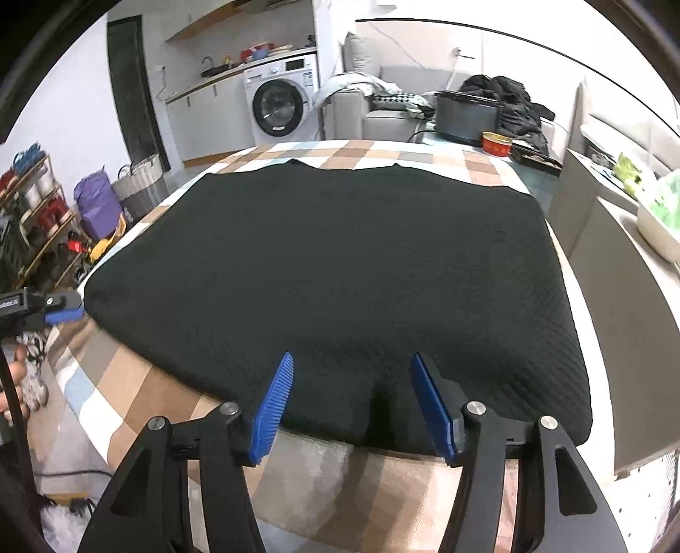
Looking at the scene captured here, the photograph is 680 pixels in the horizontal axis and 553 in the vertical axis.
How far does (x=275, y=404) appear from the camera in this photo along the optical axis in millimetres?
88

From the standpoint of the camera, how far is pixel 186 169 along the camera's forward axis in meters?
2.314

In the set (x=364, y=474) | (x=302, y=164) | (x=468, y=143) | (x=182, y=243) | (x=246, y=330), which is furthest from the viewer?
(x=468, y=143)

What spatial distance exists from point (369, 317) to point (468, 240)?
14.4 centimetres

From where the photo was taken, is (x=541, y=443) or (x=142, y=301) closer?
(x=541, y=443)

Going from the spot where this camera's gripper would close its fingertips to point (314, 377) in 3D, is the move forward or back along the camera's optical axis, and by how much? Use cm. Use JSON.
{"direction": "forward", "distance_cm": 3.2}

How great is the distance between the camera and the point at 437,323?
0.185 m

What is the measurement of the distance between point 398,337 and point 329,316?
0.055m

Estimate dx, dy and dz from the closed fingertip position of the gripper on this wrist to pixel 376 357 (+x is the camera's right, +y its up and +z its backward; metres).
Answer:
(0.018, -0.006, -0.039)

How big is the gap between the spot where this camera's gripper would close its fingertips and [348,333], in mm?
56

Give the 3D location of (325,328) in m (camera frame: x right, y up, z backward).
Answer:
(-0.017, -0.026, -0.190)

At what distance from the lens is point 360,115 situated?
1455mm

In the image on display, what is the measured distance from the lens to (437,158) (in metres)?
0.454

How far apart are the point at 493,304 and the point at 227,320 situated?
0.220 m

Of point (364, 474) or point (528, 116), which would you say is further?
point (528, 116)

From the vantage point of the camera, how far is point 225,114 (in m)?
1.833

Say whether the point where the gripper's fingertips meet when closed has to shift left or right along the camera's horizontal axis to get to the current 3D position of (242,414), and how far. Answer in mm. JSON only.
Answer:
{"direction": "left", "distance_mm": 35}

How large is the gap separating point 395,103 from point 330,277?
180.5 cm

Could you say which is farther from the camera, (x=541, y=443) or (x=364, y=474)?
(x=364, y=474)

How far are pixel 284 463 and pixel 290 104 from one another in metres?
2.260

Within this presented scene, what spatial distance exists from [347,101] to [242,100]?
1.105m

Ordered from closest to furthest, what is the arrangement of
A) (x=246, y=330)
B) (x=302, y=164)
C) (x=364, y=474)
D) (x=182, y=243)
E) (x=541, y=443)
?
(x=541, y=443), (x=364, y=474), (x=246, y=330), (x=182, y=243), (x=302, y=164)

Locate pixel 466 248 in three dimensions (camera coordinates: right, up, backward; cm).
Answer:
(12.0, 4.4, -24.2)

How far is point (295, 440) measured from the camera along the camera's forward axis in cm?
13.8

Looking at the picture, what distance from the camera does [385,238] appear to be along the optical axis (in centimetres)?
26.5

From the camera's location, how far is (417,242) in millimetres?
255

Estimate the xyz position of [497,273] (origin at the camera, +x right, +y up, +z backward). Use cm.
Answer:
(13.8, 1.8, -21.2)
